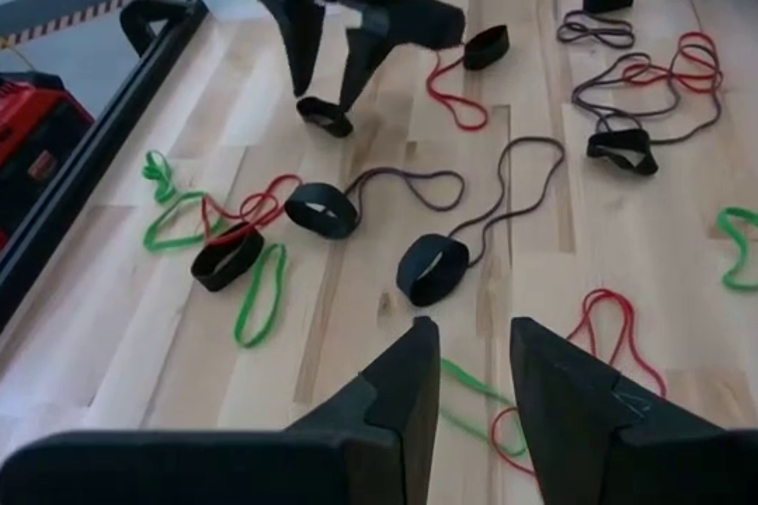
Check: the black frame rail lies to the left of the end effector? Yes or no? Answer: Yes
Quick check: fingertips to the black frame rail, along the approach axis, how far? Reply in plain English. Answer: Along the gripper's pointing direction, the black frame rail lies ahead of the fingertips by 211 millimetres.
